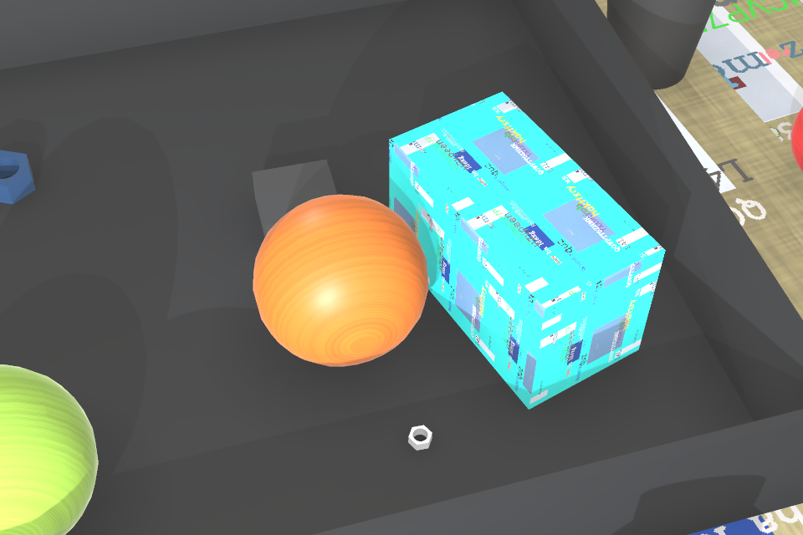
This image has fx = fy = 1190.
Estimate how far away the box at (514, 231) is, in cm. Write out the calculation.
Physical size: about 14.7 cm
Opposite edges: (425, 124), (621, 359)
Size in pixels = sqrt((621 - 425)^2 + (359 - 124)^2) = 306 px
Depth = focal length * physical size / size in pixels = 1190 * 14.7 / 306 = 57.2 cm
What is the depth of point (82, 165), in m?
0.660
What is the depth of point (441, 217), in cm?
55.3
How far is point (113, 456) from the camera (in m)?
0.538
